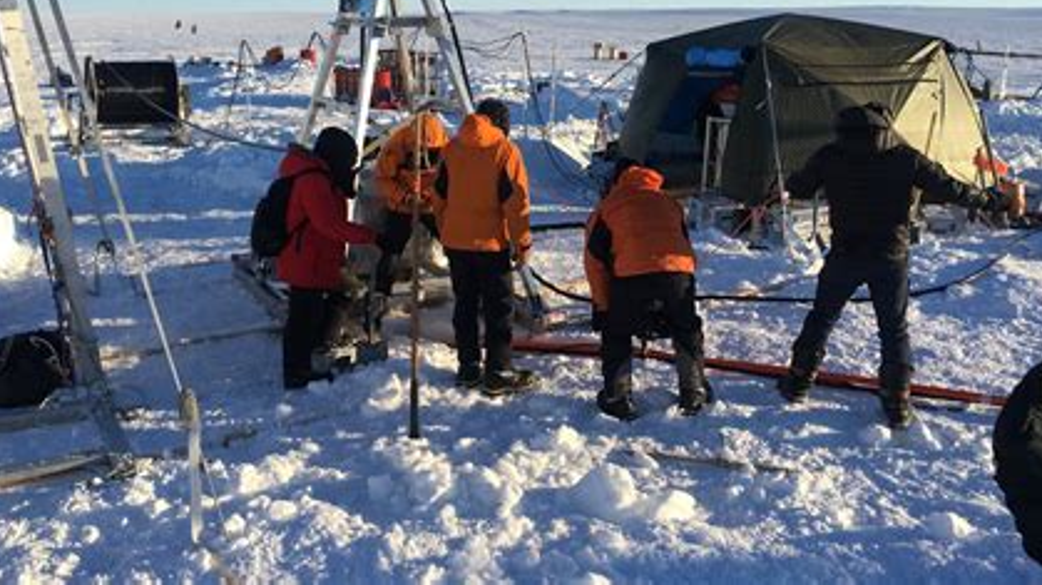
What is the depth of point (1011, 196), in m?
5.676
